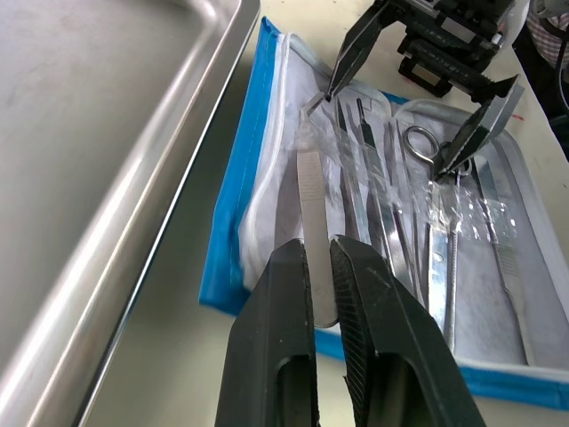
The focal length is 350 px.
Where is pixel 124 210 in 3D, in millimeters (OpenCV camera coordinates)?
(-64, -1, 137)

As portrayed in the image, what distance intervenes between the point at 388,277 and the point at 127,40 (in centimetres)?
20.1

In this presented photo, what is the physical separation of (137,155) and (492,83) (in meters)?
0.215

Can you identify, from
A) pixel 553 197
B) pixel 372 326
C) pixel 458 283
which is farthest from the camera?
pixel 553 197

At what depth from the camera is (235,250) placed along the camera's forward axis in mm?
104

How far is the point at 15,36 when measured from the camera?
0.179m

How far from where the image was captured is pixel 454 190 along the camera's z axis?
0.634ft

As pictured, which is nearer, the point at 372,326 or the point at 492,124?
the point at 372,326

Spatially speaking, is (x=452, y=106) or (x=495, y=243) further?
(x=452, y=106)

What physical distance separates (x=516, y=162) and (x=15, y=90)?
0.941 ft

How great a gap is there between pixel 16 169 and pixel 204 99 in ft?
0.281

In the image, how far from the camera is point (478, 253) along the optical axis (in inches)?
6.84

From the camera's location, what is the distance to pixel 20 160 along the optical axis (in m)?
0.143

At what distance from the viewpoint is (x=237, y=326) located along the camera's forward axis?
0.215 ft

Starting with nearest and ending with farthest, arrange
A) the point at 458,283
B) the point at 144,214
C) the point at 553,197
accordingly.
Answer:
the point at 144,214
the point at 458,283
the point at 553,197

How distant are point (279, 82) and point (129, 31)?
109 mm

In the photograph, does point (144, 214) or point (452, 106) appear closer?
point (144, 214)

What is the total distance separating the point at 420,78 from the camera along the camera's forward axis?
0.797ft

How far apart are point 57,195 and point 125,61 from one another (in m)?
0.089

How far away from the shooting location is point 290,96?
0.550 feet

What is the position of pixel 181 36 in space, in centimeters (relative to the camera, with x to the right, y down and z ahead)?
(-6.3, -10.6, 20.9)

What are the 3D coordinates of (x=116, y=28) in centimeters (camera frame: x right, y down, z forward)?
(-9.8, -10.7, 19.9)

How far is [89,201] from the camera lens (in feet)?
0.462
